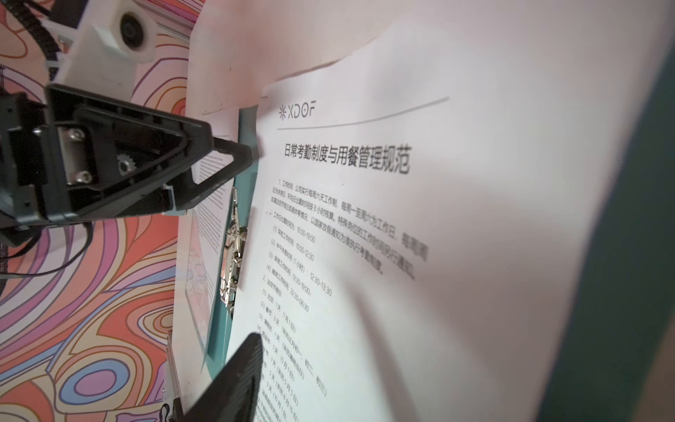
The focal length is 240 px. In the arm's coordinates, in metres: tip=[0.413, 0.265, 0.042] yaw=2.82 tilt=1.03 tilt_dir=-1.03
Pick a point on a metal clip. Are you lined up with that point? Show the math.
Metal clip: at (235, 236)
Going straight down, the gripper lands at: (364, 330)
Error right in the image ≈ -0.155 m
Error up in the image ≈ 0.043 m
Image right, in the arm's axes = (cos(yaw), sin(yaw)) = (cos(2.82), sin(2.82)) = (-0.949, 0.316)
Image up, in the arm's axes = (-sin(yaw), cos(yaw)) = (-0.316, -0.949)
Move = error right * image right + error up * image up = -0.155 * (-0.949, 0.316) + 0.043 * (-0.316, -0.949) = (0.134, -0.090) m
Goal = tip + move = (0.413, 0.265) + (0.134, -0.090) = (0.547, 0.175) m
Distance to move = sqrt(0.134^2 + (-0.090)^2) = 0.161 m
Lined up (within 0.02 m)? 0.161 >= 0.02, so no
